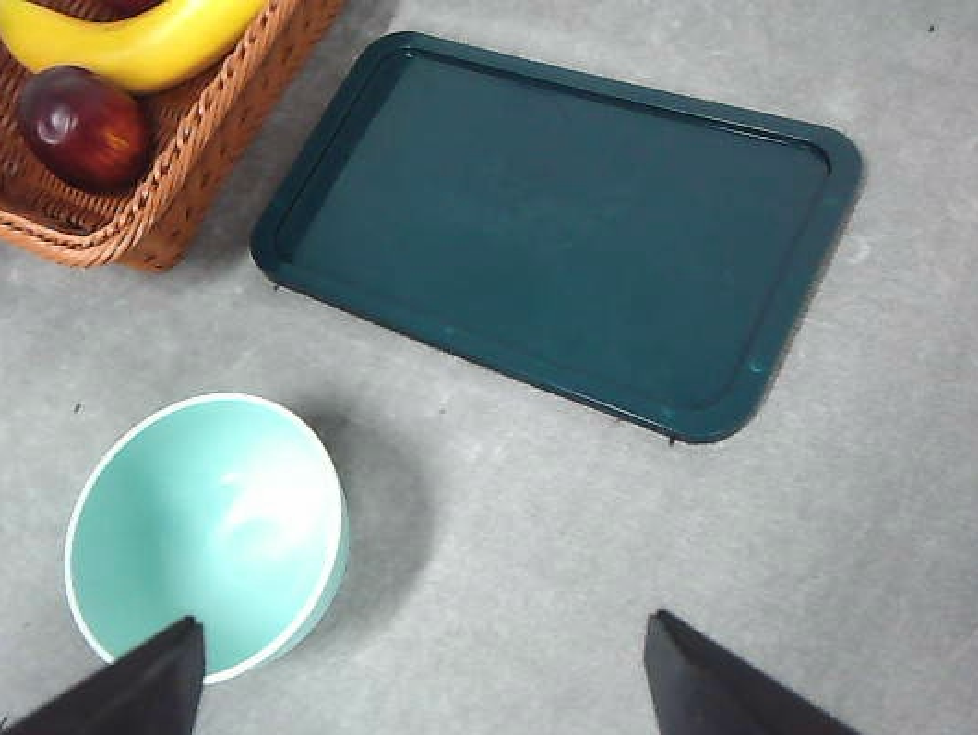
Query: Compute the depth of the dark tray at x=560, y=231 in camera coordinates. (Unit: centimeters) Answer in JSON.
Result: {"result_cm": 40}
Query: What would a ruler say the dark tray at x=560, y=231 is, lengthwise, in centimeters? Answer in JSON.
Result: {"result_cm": 27}
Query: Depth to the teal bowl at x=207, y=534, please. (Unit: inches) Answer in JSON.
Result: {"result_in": 15}
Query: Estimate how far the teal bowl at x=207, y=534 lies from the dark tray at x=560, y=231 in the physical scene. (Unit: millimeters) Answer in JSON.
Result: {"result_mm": 221}
